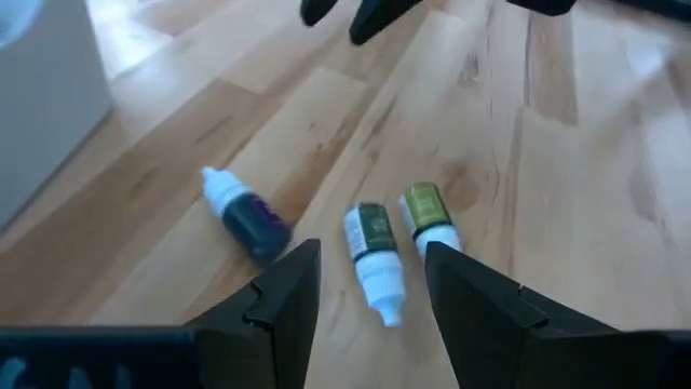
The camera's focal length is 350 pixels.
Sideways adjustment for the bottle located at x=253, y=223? left 1.9 inches
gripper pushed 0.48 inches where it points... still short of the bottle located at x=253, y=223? yes
